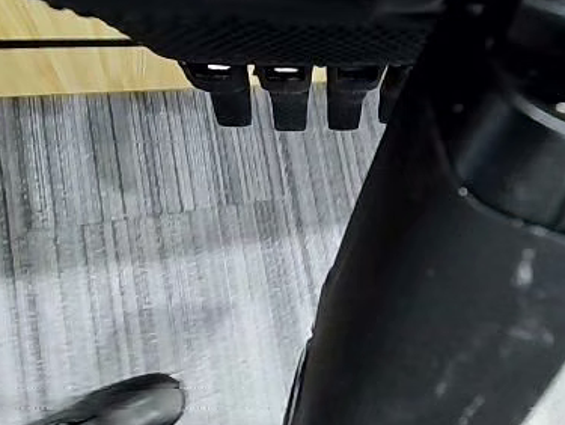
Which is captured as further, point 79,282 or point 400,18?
point 79,282

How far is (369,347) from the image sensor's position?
0.070m

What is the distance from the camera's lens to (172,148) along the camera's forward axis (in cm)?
64.1

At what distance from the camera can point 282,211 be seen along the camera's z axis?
653mm

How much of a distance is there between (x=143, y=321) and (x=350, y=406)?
570 millimetres

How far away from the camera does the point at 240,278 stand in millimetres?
632

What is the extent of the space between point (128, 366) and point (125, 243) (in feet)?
0.496

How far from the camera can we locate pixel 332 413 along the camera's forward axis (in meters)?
0.081

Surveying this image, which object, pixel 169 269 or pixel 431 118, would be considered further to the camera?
pixel 169 269

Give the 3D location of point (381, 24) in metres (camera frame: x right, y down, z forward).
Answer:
(0.014, -0.027, 0.063)

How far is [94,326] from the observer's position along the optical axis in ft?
1.960

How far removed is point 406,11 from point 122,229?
0.604m

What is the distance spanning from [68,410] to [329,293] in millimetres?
588

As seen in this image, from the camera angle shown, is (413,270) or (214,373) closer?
(413,270)

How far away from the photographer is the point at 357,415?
0.077m

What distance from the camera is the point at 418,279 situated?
61 millimetres

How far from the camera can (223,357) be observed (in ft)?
2.021

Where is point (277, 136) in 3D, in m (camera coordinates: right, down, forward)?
(-0.006, -0.111, 0.665)

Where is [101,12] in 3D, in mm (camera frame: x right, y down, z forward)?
(-26, -29, 67)

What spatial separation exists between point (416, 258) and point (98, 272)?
60.3cm
